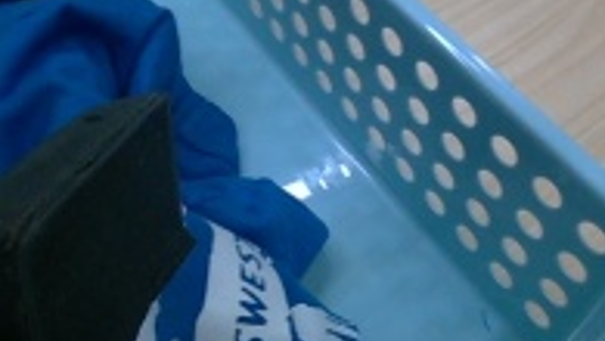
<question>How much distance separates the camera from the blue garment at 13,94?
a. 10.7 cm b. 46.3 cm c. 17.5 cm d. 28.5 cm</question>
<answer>c</answer>
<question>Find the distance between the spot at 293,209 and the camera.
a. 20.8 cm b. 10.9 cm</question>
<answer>a</answer>
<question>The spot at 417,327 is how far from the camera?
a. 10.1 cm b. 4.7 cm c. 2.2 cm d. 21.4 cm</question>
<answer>d</answer>
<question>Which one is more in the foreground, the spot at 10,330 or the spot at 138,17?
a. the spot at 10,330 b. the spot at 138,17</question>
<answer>a</answer>
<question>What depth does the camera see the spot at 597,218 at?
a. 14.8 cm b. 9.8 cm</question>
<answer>a</answer>
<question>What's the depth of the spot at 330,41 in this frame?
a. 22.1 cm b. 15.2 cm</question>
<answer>a</answer>
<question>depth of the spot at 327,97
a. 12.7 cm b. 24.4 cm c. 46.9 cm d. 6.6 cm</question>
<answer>b</answer>
